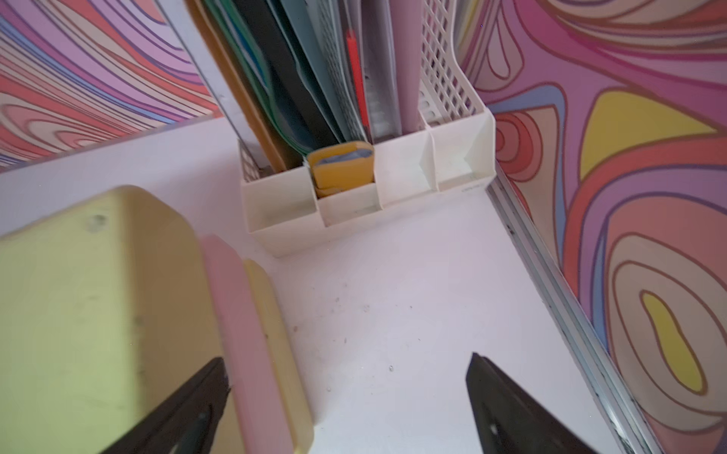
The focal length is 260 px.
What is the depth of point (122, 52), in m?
0.388
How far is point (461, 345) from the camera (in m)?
0.313
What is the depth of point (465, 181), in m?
0.392
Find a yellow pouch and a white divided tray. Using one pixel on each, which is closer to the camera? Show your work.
Yellow pouch: pixel (337, 177), depth ≈ 30.3 cm
White divided tray: pixel (430, 164), depth ≈ 35.1 cm
Compare the depths: 30.3 < 35.1
Closer to the camera: yellow pouch
